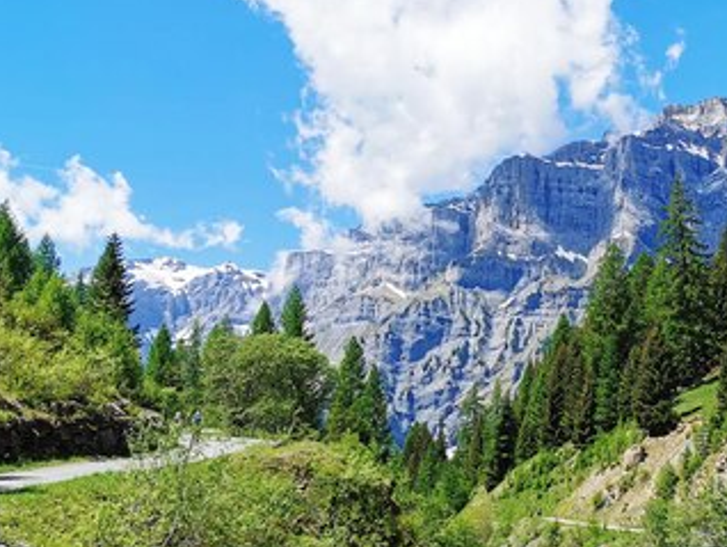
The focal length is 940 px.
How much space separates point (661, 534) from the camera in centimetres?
4134

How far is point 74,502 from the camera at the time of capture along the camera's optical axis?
23.7 metres

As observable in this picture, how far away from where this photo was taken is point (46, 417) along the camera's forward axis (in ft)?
140

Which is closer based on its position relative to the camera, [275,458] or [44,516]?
[44,516]

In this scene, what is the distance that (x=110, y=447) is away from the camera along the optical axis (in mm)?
46479

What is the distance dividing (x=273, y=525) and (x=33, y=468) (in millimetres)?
13918

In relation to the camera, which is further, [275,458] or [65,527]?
[275,458]

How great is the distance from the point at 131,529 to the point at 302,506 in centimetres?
1078

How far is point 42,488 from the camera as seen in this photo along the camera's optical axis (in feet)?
89.2

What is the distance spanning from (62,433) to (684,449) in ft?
165

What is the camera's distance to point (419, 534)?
49.6 m

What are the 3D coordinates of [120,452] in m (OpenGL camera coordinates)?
(-11.58, -8.66, -46.90)

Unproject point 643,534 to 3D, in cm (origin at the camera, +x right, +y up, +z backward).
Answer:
(1594, -1486, -5133)

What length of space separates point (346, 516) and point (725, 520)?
49.3 feet

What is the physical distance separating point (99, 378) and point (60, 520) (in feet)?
106

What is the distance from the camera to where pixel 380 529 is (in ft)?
116

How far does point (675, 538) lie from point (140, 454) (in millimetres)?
25170

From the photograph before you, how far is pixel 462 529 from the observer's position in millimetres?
60880

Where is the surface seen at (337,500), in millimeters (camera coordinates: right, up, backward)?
(-879, -8182, -33933)

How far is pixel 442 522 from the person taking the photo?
2374 inches
